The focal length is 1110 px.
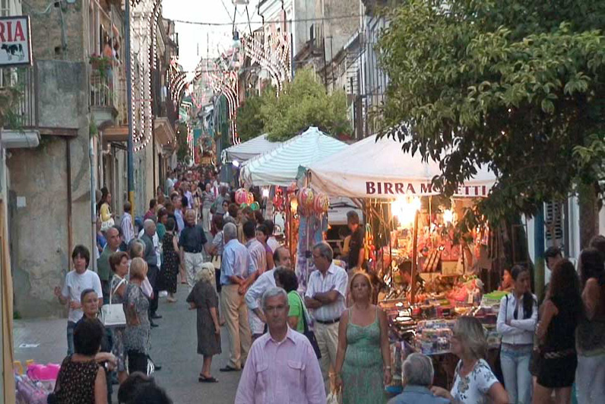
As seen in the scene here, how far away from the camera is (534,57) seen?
25.7ft

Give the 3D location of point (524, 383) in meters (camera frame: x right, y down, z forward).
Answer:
(2.06, 1.69, 10.29)

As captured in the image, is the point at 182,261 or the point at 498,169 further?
the point at 182,261

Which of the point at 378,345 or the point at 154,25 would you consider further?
the point at 154,25

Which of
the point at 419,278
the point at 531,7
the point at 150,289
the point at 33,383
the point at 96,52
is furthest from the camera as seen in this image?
the point at 96,52

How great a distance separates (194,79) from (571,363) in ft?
131

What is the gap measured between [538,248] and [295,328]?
11.5 feet

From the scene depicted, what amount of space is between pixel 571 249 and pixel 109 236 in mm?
6864

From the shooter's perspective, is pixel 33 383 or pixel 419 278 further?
pixel 419 278

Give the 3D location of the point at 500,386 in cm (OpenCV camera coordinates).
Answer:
(125, 117, 698)

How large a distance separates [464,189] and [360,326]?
11.8 feet

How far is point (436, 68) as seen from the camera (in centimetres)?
842

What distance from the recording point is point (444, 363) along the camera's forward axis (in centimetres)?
1112

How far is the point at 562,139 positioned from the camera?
8.30 metres

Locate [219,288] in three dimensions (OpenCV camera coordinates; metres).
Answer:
(-1.52, 1.59, 20.25)

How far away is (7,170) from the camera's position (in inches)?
784

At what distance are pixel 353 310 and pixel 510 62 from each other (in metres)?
2.55

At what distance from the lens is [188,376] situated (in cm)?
1426

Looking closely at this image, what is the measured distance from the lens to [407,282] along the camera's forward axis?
50.4 ft

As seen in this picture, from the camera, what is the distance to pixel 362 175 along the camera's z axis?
1281 cm

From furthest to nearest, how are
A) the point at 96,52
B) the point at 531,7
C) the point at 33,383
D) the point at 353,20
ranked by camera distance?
the point at 353,20 → the point at 96,52 → the point at 33,383 → the point at 531,7

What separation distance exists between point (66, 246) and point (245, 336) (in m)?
6.62

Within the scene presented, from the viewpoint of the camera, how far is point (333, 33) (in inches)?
2181
